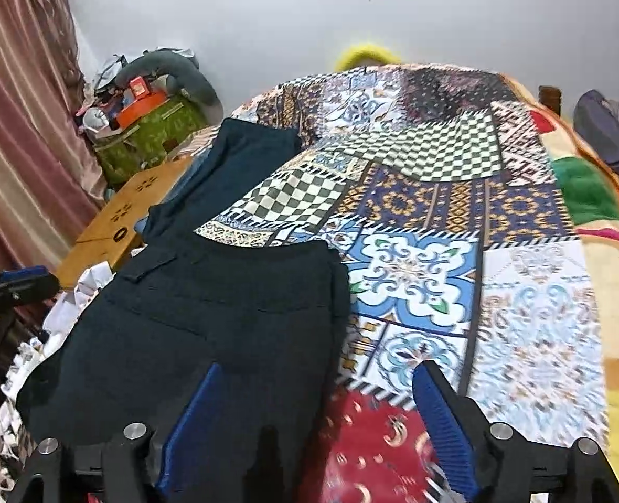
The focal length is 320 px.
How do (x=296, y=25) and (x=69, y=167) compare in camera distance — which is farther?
(x=69, y=167)

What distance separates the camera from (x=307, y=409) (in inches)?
6.21

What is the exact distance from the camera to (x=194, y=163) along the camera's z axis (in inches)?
26.53

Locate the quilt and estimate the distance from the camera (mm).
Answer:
[457, 232], 329 mm

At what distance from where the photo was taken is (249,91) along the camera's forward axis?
1.627 m

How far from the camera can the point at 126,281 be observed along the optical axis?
24.7 cm

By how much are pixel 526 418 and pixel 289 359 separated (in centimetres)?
15.2

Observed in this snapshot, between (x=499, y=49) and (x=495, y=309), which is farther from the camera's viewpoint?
(x=499, y=49)

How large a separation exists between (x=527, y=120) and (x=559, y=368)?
17.17 inches

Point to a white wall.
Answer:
(483, 17)

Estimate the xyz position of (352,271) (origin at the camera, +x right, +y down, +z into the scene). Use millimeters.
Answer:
(41, 19, 307)

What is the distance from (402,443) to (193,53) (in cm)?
194.8

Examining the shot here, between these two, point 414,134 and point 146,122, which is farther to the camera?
point 146,122

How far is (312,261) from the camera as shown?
26.1cm

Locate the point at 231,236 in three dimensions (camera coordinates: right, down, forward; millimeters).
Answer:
(-94, -19, 382)

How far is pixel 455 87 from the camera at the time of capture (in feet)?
1.816

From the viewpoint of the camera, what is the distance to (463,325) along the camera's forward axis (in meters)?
0.228

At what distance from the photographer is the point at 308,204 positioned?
408 mm

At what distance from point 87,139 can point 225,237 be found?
1.875m
